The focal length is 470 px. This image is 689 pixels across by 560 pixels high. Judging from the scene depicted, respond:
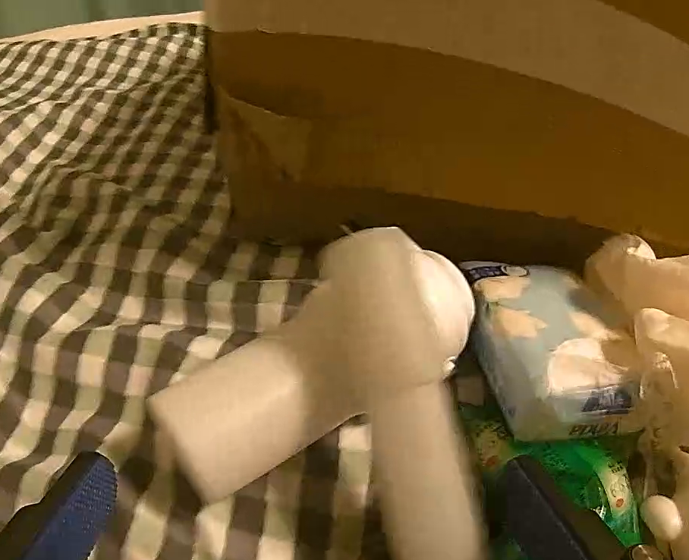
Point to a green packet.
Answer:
(552,472)

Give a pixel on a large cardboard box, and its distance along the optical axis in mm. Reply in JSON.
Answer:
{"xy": [476, 70], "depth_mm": 121}

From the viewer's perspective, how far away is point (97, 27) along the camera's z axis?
442 millimetres

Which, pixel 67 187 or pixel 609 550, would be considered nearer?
pixel 609 550

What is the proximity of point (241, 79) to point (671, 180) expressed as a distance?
5.87 inches

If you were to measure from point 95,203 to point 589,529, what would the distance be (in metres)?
0.223

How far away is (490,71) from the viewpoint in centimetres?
12.1

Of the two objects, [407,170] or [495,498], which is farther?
[407,170]

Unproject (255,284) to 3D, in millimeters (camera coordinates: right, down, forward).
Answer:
(-32, 1, 165)

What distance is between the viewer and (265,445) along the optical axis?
106 mm

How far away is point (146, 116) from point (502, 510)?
0.286 m

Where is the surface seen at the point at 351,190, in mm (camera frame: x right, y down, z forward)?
(3, -30, 156)

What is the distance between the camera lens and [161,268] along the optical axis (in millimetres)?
171

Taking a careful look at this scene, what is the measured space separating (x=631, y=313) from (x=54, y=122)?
319mm

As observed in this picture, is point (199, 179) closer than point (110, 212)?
No

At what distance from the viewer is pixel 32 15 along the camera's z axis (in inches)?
31.66

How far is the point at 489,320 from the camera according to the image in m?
0.139

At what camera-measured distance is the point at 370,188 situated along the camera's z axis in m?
0.154

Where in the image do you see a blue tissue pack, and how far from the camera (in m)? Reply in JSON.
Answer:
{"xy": [543, 350], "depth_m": 0.123}

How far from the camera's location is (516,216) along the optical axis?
0.156m
